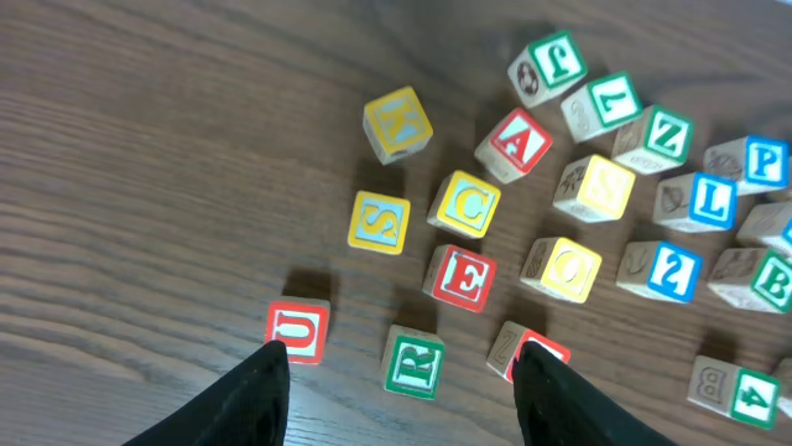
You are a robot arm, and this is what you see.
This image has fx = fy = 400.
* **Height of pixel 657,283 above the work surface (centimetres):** 3.0
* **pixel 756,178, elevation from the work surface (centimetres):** 3.0
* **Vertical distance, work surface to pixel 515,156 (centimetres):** 3.0
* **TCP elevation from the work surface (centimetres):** 14.8
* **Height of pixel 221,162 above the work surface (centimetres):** 0.0
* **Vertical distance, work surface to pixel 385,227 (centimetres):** 3.0
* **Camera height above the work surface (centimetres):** 24.5
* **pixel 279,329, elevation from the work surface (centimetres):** 3.0
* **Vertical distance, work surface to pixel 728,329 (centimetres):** 0.0
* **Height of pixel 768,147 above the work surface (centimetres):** 3.0
